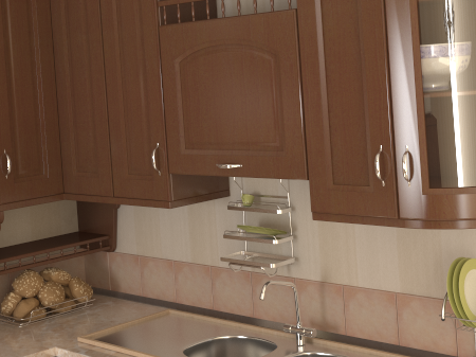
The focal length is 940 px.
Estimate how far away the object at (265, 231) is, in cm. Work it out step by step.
Endpoints: (236, 227), (288, 233)
Physical size ≈ 17.8 cm
Apparent size = √((288 − 236)² + (233 − 227)²) = 52 px
Depth = focal length × physical size ÷ apparent size = 940 × 17.8 ÷ 52 = 321.8 cm
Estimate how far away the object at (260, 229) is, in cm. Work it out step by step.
Endpoints: (236, 227), (284, 232)
Physical size ≈ 16.4 cm
Apparent size = √((284 − 236)² + (232 − 227)²) = 48 px
Depth = focal length × physical size ÷ apparent size = 940 × 16.4 ÷ 48 = 321.2 cm
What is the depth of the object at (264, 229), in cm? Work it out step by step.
Endpoints: (236, 226), (285, 233)
Physical size ≈ 16.8 cm
Apparent size = √((285 − 236)² + (233 − 226)²) = 49 px
Depth = focal length × physical size ÷ apparent size = 940 × 16.8 ÷ 49 = 322.3 cm
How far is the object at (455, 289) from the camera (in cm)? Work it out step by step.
Endpoints: (460, 257), (460, 319)
Physical size ≈ 17.5 cm
Apparent size = 319 − 257 = 62 px
Depth = focal length × physical size ÷ apparent size = 940 × 17.5 ÷ 62 = 265.3 cm
